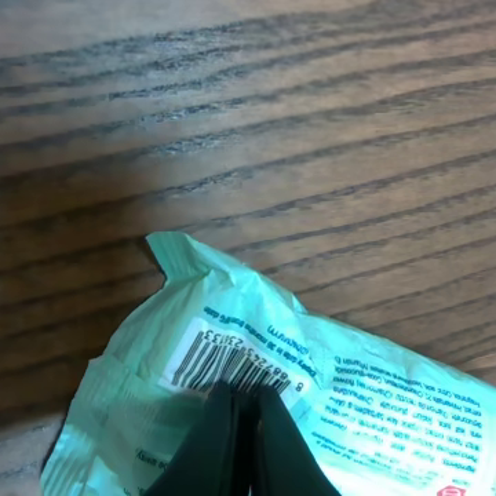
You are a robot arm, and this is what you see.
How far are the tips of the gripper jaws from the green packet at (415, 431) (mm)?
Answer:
40
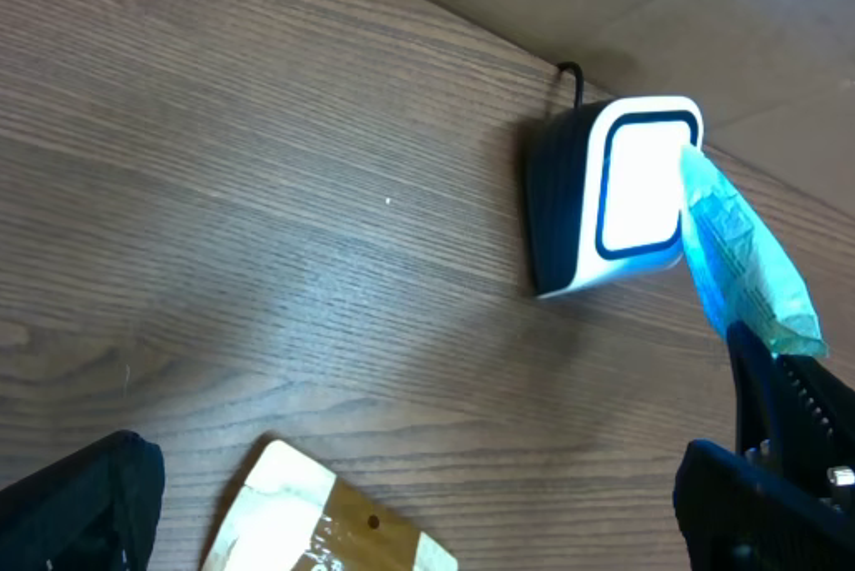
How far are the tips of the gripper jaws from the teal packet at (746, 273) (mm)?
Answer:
232
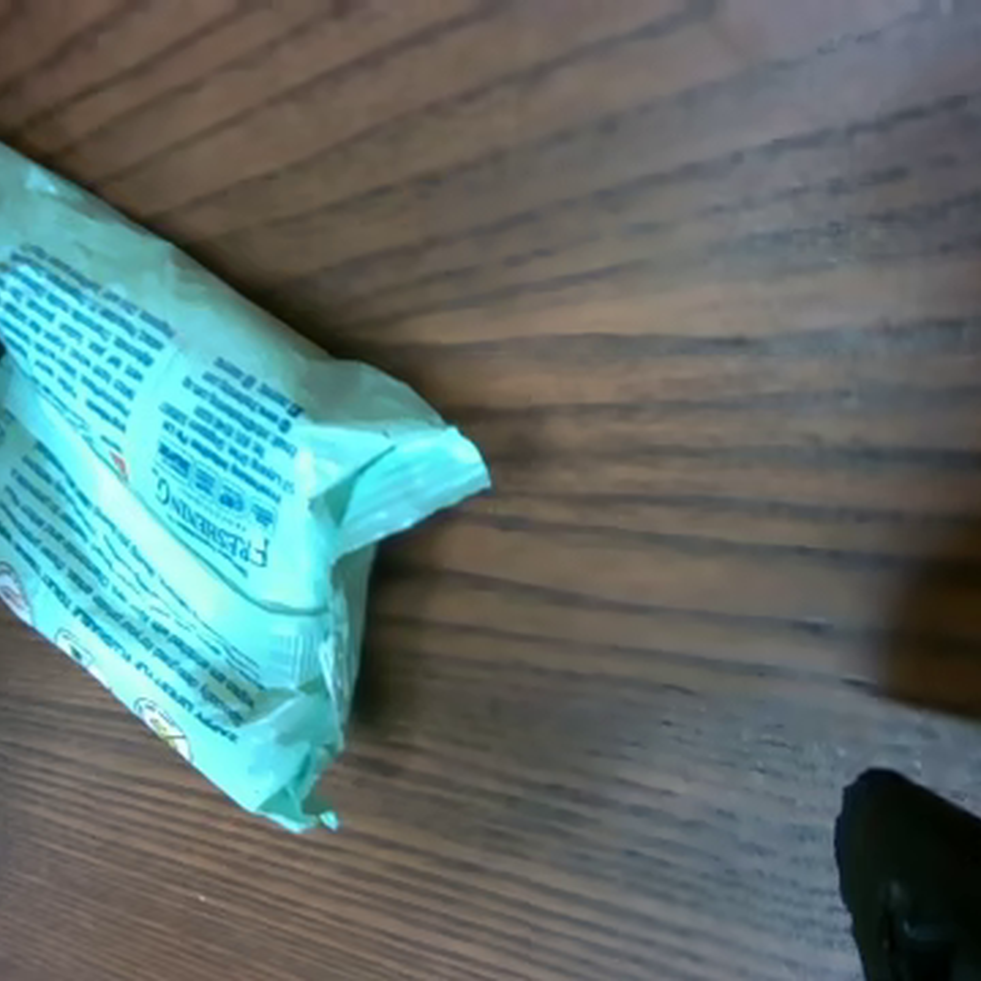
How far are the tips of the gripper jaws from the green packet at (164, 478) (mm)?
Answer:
57
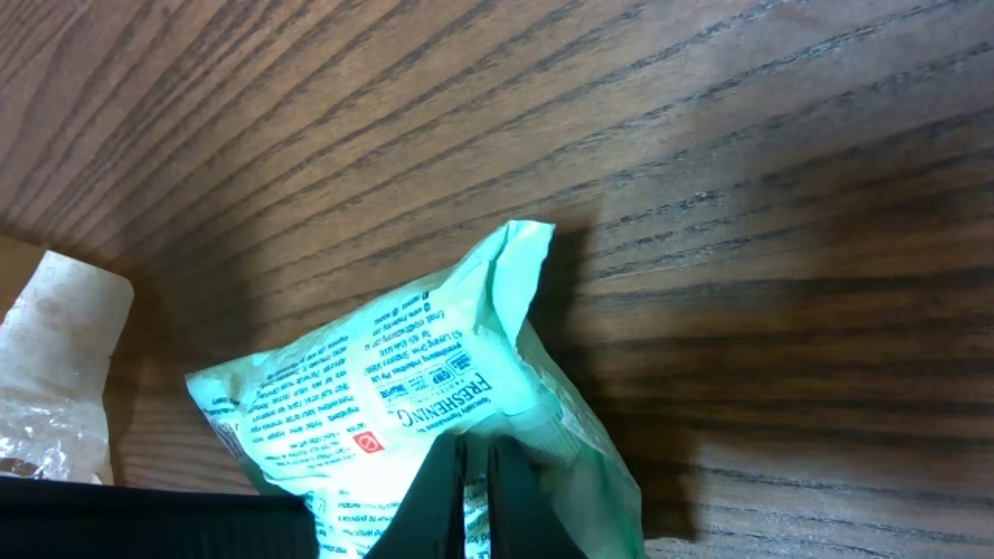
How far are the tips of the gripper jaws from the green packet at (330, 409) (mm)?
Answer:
35
